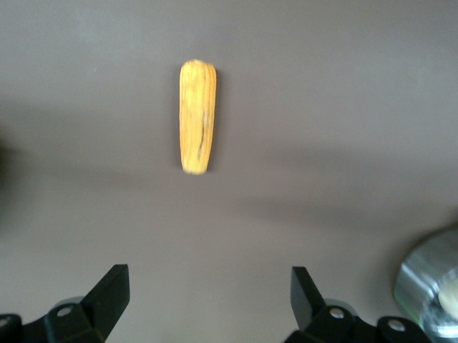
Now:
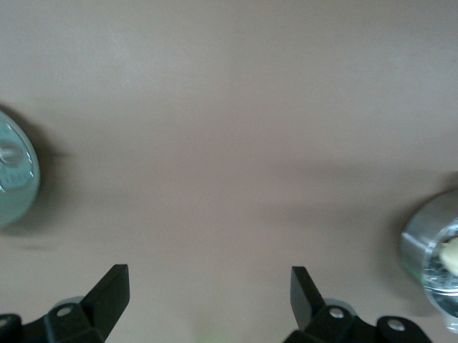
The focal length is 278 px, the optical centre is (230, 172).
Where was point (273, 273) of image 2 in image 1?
[252, 298]
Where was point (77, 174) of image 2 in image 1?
[32, 174]
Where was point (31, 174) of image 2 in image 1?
out of view
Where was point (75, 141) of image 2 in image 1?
[29, 136]
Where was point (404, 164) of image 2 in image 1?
[411, 192]
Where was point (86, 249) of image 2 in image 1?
[42, 259]
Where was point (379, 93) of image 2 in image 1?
[393, 110]
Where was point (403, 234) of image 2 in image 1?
[403, 268]
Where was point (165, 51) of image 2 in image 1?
[142, 37]
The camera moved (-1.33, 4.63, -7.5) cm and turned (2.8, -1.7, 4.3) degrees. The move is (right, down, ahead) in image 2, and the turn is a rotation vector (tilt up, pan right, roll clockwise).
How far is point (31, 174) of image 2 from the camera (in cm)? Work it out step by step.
Match in image 1: out of view, so can't triangulate
Depth ≈ 48.2 cm
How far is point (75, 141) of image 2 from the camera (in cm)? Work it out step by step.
Match in image 1: (29, 136)
Lens distortion: small
With the camera's turn undone = (29, 136) rotated by (-2.8, 1.7, -4.3) degrees = (40, 165)
Parallax in x = 40 - 75 = -35 px
Pixels from centre = 40 - 230 = -190 px
Depth = (focal length · move right - pixels from centre · move ahead) / parallax = (278 · (-1.33) - (-190) · (-7.5)) / (-35) = (-369.74 - 1425) / (-35) = -1794.74 / (-35) = 51.3 cm
